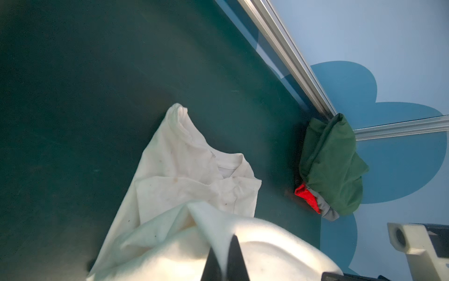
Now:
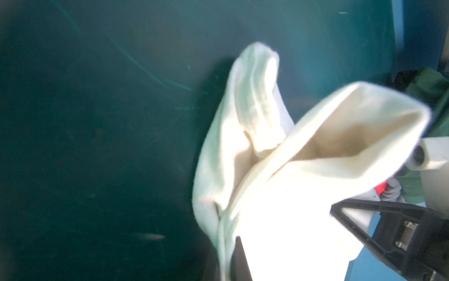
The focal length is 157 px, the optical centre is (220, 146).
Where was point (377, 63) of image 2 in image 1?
[278, 110]
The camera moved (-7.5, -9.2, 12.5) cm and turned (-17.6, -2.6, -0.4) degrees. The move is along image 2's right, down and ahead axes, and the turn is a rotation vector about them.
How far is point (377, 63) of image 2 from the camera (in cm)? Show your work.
In image 1: (278, 110)
Lens distortion: small
With the camera's turn undone = (278, 110) rotated by (17.6, 2.6, 0.4) degrees = (295, 53)
Disparity in x = 295 − 377 = -82 px
Pixels from centre = 295 − 220 = 75 px
Depth = (focal length × move right − pixels from centre × move ahead) / disparity = (157 × (-7.5) − 75 × 12.5) / (-82) = (-1177.5 − 937.5) / (-82) = -2115 / (-82) = 25.8 cm
